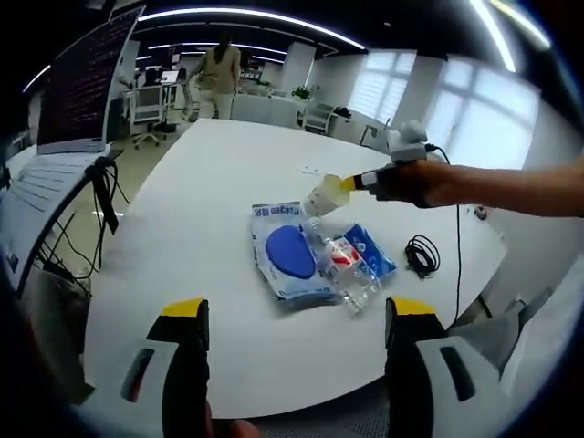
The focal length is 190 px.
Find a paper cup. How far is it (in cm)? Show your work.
Pixel: (327, 196)
Opposite edges: (303, 206), (340, 187)
Span in pixels = √((340 - 303)² + (206 - 187)²) = 42 px
True span ≈ 8.5 cm
Depth = focal length · true span / span in pixels = 190 · 8.5 / 42 = 38.5 cm
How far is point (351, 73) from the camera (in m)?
3.839
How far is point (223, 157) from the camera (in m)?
0.549
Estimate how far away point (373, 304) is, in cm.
28.4
